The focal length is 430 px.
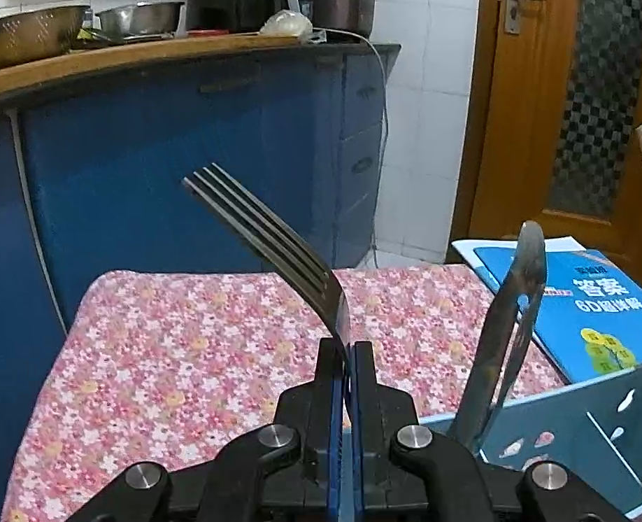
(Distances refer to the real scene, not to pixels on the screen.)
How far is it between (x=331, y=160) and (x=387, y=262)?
646 mm

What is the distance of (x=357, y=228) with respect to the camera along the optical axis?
1.469m

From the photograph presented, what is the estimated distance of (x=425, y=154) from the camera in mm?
1454

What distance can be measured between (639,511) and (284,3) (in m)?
1.092

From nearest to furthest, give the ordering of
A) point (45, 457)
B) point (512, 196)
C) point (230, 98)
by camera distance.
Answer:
point (45, 457) → point (230, 98) → point (512, 196)

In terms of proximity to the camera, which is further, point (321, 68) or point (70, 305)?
point (321, 68)

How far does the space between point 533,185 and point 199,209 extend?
1056 mm

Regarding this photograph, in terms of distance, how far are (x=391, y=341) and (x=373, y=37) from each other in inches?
51.09

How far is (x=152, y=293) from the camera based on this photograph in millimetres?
384

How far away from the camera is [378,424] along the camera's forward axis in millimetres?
85

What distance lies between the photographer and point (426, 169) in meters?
1.480

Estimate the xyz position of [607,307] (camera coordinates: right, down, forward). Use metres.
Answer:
(0.296, 0.052, 0.374)

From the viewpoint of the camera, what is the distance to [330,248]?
1287 millimetres

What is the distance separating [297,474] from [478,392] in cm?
8.8

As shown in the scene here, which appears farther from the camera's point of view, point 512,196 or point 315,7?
point 512,196

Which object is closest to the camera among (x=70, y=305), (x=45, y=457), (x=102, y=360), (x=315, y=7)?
(x=45, y=457)

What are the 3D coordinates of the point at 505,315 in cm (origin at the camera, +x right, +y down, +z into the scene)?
(6.1, 1.8, 13.3)

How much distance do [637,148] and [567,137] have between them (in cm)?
25.6

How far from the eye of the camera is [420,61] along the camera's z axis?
1.310m

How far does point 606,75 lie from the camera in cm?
101.1

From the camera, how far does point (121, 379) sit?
290mm

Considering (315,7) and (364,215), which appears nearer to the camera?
(315,7)

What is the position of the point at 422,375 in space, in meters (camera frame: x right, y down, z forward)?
(0.075, 0.086, 0.309)
